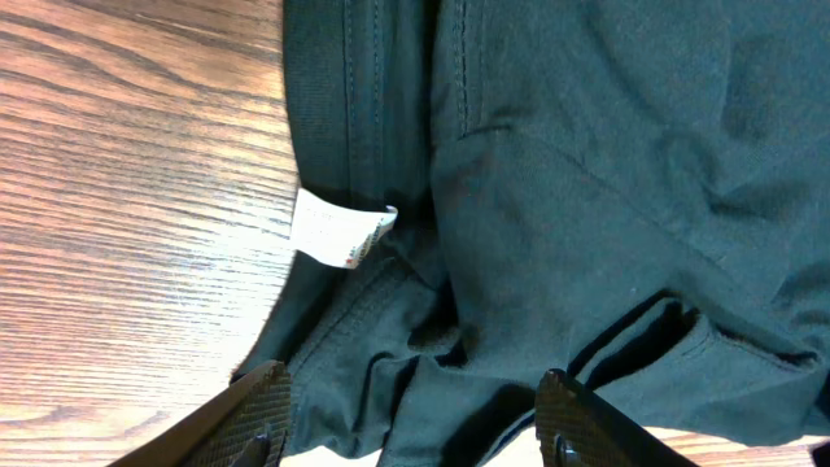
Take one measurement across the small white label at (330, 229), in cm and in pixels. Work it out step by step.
Actual size ≈ 3.1 cm
Edges: (292, 222), (379, 239)
Size in pixels = √((379 - 292)² + (239 - 222)²) = 89 px
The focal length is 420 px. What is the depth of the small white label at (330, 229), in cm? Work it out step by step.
Distance from the camera = focal length · actual size / size in pixels = 420 · 3.1 / 89 = 14.6 cm
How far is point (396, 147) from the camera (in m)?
0.137
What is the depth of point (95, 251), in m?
0.143
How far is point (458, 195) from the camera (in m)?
0.142
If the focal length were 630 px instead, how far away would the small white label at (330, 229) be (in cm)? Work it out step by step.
Distance from the camera = focal length · actual size / size in pixels = 630 · 3.1 / 89 = 21.9 cm
